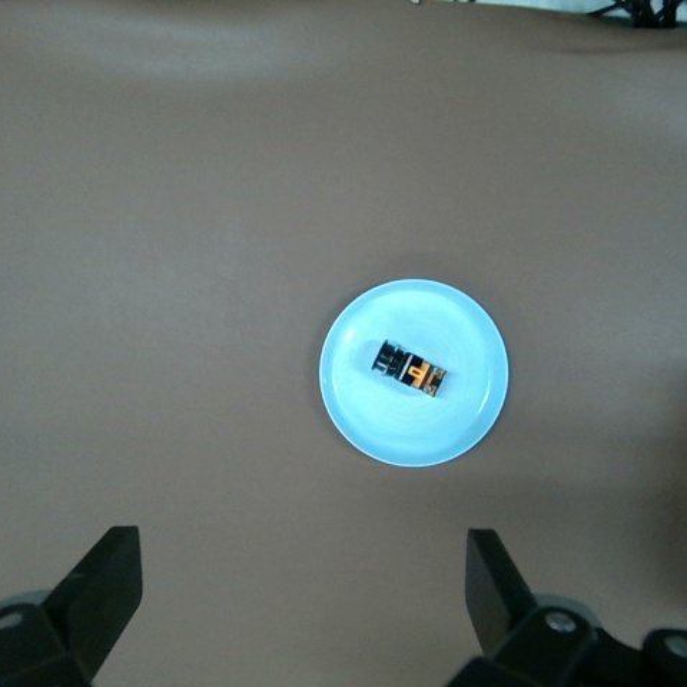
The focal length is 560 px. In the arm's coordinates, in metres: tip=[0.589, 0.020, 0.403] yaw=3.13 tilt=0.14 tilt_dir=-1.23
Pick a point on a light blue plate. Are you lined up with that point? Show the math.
Light blue plate: pixel (408, 428)
Spot straight below the gripper: (348, 428)
Error right in the image ~ 0.060 m
Error up in the image ~ -0.002 m
Image right, in the arm's axes = (cos(yaw), sin(yaw)) = (cos(3.13), sin(3.13)) = (-1.000, 0.012)
Image up, in the arm's axes = (-sin(yaw), cos(yaw)) = (-0.012, -1.000)
Move = error right * image right + error up * image up = 0.060 * (-1.000, 0.012) + (-0.002) * (-0.012, -1.000) = (-0.060, 0.003) m
Goal = tip + move = (0.589, 0.020) + (-0.060, 0.003) = (0.529, 0.023) m
Length of the move = sqrt((-0.060)**2 + 0.003**2) = 0.060 m
Lined up (within 0.02 m)? 0.060 >= 0.02, so no
